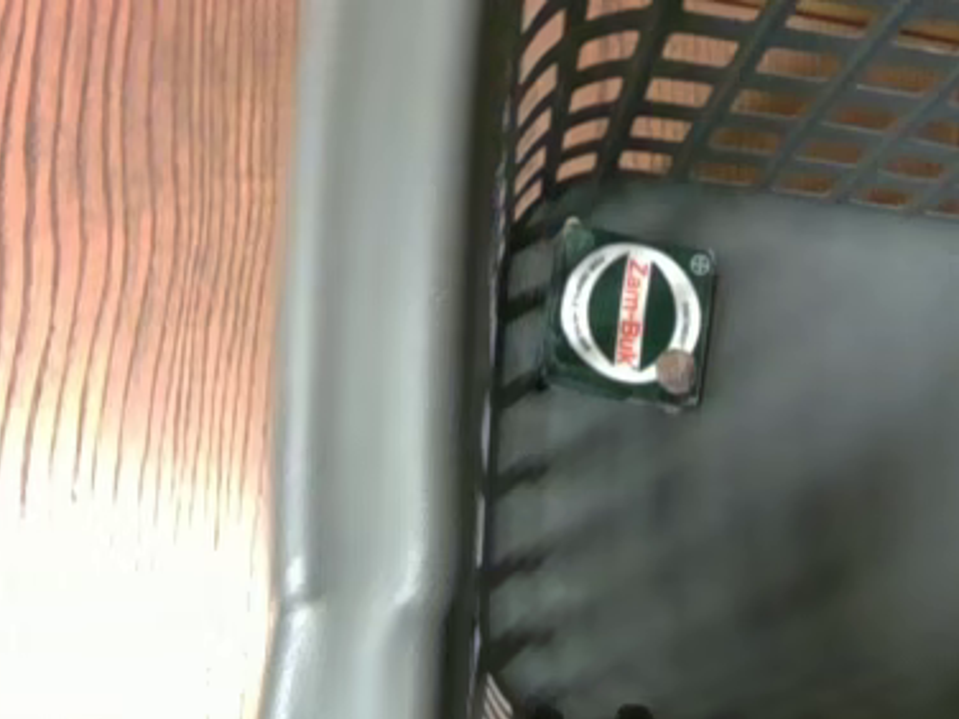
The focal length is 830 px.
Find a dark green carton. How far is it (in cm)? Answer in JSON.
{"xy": [631, 291], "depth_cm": 31.4}
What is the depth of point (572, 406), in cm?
31.1
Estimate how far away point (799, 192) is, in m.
0.33
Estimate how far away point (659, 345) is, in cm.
31.5
